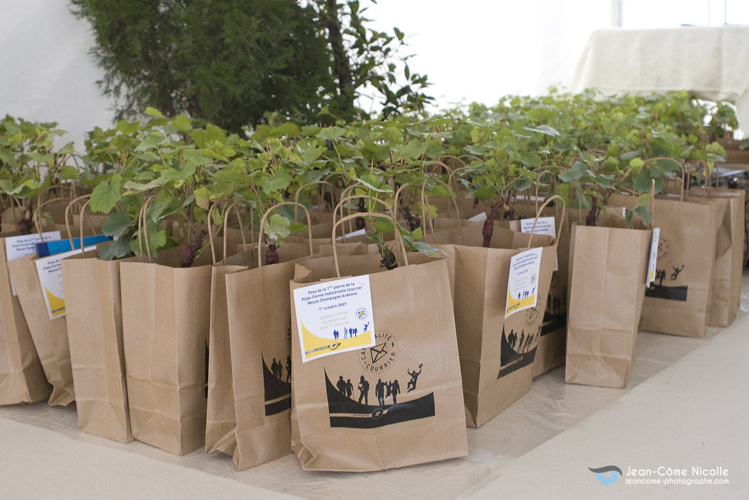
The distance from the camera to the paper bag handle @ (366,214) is 94.8 centimetres.
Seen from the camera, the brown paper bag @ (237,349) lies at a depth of 99.8 centimetres.
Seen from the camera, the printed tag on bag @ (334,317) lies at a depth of 95.5 centimetres.
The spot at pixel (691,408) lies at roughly 112.8 centimetres from the camera.
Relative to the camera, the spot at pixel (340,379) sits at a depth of 97.9 centimetres.
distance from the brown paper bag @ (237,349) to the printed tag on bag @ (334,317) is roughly 13.2 centimetres
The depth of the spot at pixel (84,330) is 109.7 centimetres.
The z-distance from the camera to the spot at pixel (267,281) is 101.0 centimetres.
